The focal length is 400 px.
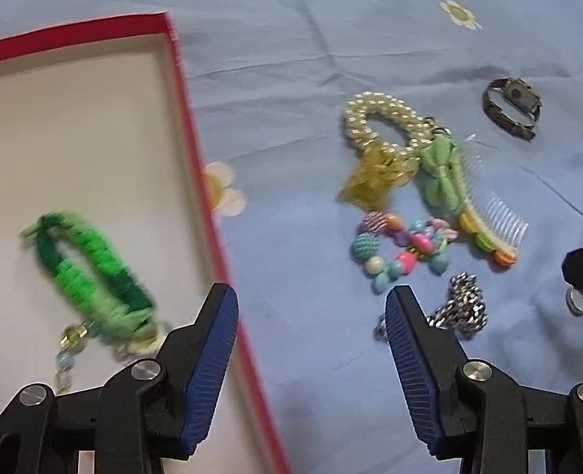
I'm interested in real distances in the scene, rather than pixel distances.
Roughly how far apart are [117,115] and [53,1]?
146mm

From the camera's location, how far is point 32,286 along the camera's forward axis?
167mm

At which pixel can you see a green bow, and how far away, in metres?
[438, 173], 0.228 metres

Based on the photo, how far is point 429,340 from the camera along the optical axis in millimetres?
90

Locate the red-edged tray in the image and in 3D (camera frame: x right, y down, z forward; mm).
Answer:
(179, 243), at (-56, 4, 193)

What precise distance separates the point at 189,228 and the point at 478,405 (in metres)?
0.161

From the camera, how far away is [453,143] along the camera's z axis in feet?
0.794

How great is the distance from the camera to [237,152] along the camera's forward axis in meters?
0.224

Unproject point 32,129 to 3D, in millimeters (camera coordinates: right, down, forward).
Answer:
(-158, -60, 197)

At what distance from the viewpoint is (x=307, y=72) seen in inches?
10.23

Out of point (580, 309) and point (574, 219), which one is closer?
point (580, 309)

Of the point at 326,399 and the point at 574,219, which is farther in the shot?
the point at 574,219

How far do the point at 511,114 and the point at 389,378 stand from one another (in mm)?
254

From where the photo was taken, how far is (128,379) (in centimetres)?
7.7

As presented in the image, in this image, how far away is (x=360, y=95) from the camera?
0.824 feet

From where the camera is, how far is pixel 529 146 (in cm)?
28.7

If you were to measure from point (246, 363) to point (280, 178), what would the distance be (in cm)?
10.7

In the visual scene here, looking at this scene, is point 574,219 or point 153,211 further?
point 574,219

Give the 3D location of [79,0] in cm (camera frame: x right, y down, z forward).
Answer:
(-17.4, -18.1, 24.3)
